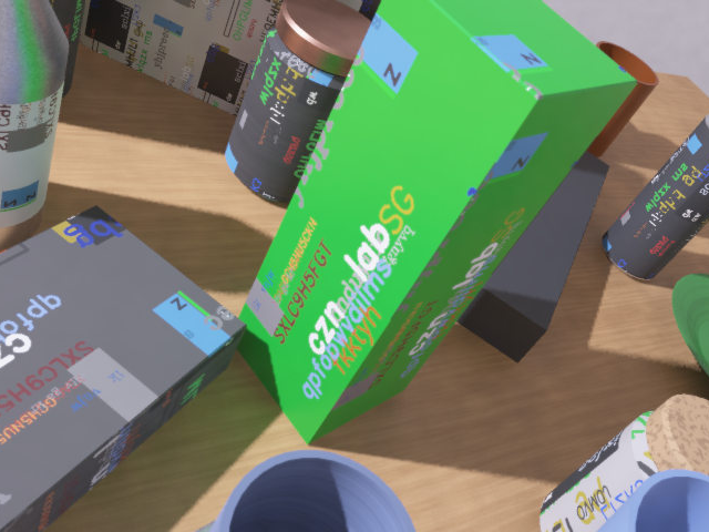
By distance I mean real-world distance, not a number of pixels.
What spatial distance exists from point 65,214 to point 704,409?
33.2 cm

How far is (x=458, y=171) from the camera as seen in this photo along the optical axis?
24.7 centimetres

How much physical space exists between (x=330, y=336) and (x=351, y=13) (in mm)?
213

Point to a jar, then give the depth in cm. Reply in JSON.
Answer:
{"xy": [293, 93], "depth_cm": 40.8}

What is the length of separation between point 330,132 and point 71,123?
0.23 meters

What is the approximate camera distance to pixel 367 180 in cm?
27.8

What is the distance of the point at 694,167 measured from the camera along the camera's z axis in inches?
20.11

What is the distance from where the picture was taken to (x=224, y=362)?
13.83 inches

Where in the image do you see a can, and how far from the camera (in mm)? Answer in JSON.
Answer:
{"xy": [684, 195], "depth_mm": 521}

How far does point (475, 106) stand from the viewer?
235 millimetres

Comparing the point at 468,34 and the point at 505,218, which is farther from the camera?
the point at 505,218

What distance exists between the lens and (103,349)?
30.2cm

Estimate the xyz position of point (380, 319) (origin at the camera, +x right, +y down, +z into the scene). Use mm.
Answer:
(11, 22, 293)

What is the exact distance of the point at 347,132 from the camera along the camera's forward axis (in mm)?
279

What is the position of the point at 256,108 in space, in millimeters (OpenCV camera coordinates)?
(-57, -92, 428)

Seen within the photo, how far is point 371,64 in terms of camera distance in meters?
0.26

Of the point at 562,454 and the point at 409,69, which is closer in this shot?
the point at 409,69

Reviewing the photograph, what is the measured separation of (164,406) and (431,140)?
16.0 cm

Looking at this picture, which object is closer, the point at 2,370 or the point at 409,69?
the point at 409,69
